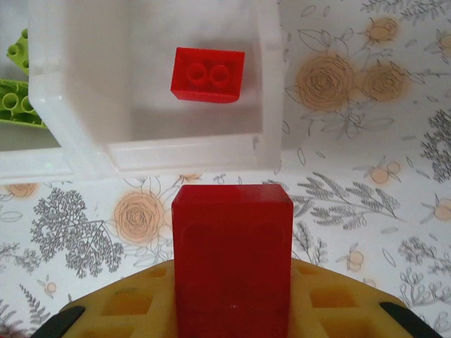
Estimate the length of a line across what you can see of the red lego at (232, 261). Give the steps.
Real size: about 3.0 cm
Endpoints: (175, 261), (290, 261)
Size in pixels = 290 - 175 = 115 px
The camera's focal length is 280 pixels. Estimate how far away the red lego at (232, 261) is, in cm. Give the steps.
Depth = focal length * real size / size in pixels = 280 * 3.0 / 115 = 7.3 cm
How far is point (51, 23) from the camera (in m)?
0.143
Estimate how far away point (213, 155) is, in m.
0.170
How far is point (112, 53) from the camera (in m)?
0.190
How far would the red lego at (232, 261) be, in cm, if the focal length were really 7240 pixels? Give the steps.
Depth = focal length * real size / size in pixels = 7240 * 3.0 / 115 = 188.9 cm
